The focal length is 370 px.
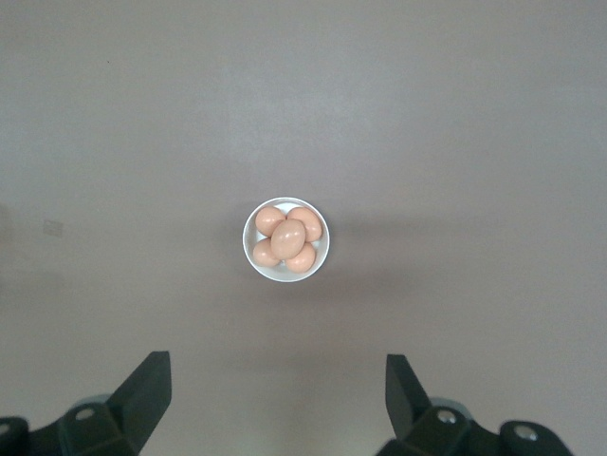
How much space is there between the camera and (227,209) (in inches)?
21.58

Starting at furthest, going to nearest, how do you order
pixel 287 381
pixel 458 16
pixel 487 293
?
pixel 287 381 → pixel 487 293 → pixel 458 16

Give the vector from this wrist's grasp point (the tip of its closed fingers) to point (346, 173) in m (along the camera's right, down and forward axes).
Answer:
(0.070, -0.141, 0.371)

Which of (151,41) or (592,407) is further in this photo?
(592,407)

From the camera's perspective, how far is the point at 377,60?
0.51 m

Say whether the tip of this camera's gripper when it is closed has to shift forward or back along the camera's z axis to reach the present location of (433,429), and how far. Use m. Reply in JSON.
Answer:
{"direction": "back", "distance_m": 0.065}

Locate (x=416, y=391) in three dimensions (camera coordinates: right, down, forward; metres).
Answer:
(0.036, 0.052, 0.117)

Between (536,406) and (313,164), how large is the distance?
534mm

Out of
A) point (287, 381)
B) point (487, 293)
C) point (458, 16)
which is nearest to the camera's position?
point (458, 16)

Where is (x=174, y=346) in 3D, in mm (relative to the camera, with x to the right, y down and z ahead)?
(-214, 189, 592)

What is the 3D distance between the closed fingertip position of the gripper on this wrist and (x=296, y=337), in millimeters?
435

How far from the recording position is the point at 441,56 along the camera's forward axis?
0.50 metres

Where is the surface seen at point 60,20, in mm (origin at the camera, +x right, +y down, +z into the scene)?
(-341, -290, 505)

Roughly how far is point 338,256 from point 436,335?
203mm

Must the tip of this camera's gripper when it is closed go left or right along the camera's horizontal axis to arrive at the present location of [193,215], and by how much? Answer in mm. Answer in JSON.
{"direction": "left", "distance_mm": 159}

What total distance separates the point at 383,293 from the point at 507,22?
41.5 centimetres

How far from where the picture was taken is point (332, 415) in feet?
2.00

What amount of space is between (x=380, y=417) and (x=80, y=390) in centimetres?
50.6

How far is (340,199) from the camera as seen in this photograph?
542mm

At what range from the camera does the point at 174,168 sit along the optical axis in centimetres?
53.9

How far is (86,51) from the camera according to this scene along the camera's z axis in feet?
1.68

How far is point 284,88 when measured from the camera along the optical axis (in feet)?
1.69

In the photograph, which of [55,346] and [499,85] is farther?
[55,346]

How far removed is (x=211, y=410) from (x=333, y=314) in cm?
26.6

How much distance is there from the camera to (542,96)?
508 millimetres

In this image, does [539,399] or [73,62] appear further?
[539,399]

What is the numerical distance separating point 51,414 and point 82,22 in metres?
0.63
